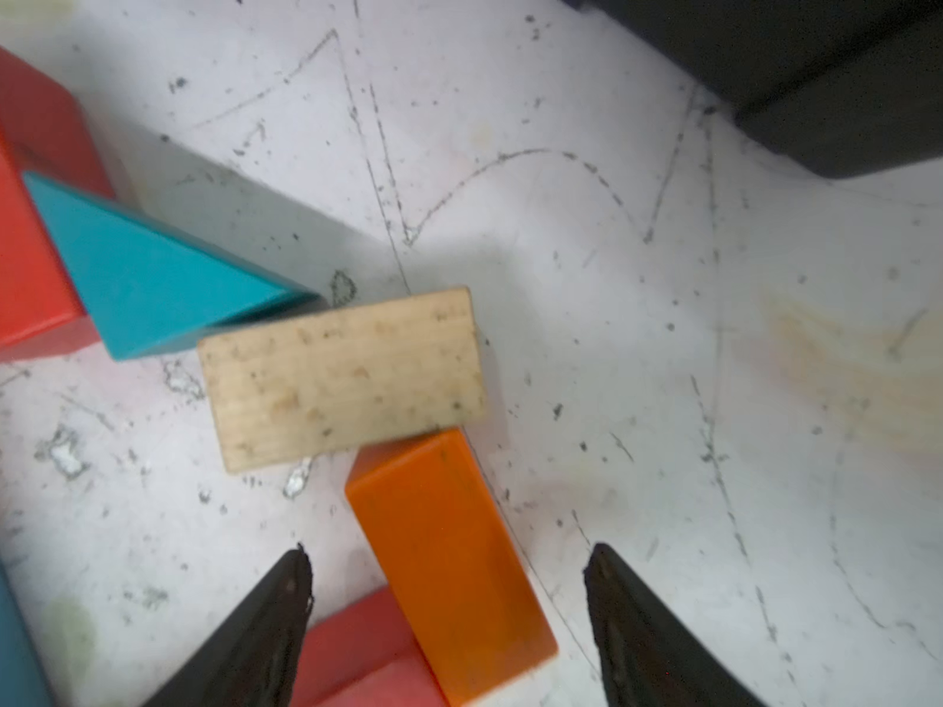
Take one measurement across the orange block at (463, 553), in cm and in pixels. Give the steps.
True span ≈ 3.0 cm
Edges: (389, 589), (508, 533)
Span in pixels = √((508 - 389)² + (589 - 533)²) = 132 px
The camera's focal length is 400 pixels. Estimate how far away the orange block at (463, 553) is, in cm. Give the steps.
Distance = focal length × true span / span in pixels = 400 × 3.0 / 132 = 9.1 cm
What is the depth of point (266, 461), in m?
0.087
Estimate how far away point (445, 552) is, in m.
0.092
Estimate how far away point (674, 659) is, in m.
0.063
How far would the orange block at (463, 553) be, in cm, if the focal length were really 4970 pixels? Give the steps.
Distance = focal length × true span / span in pixels = 4970 × 3.0 / 132 = 113.0 cm
